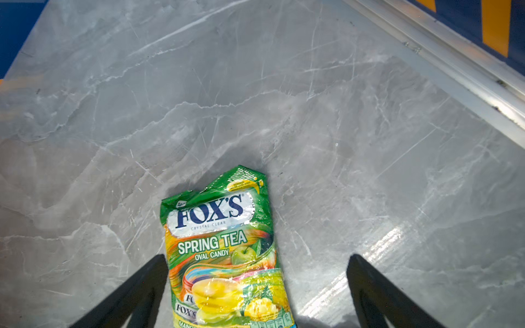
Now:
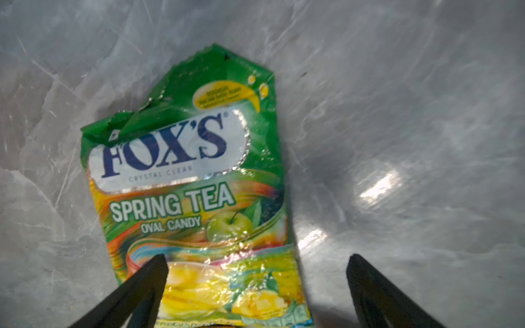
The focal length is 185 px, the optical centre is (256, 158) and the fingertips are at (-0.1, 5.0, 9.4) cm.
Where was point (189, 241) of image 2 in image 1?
[221, 264]
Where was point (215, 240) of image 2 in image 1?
[235, 264]
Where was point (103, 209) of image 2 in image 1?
[172, 247]
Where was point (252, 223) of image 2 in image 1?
[256, 253]
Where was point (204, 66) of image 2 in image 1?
[233, 173]
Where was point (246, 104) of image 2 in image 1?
[252, 190]
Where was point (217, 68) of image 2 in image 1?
[239, 173]
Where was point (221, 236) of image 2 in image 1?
[239, 261]
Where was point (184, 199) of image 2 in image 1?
[220, 239]
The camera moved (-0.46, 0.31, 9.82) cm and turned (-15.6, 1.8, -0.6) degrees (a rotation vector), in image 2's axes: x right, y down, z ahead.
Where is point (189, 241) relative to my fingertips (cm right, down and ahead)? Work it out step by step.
In image 1: (221, 264)
Lens distortion: small, but non-square pixels can throw off triangulation
Estimated depth ≈ 9.9 cm
Right of the camera ≈ -3.6 cm
Down from the camera ≈ 4.1 cm
Offset = (right, down, depth) - fingertips = (-3.6, 4.1, 9.9) - (-0.1, 5.0, 9.4) = (-3.5, -0.9, 0.5) cm
Is that point where the fingertips would close? maybe
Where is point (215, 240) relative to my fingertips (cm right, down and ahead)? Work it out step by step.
In image 1: (235, 264)
Lens distortion: small, but non-square pixels can throw off triangulation
Estimated depth ≈ 9.8 cm
Right of the camera ≈ -2.2 cm
Down from the camera ≈ 4.1 cm
Offset = (right, down, depth) - fingertips = (-2.2, 4.1, 9.8) - (-0.1, 5.0, 9.4) = (-2.1, -0.9, 0.4) cm
Is that point where the fingertips would close? maybe
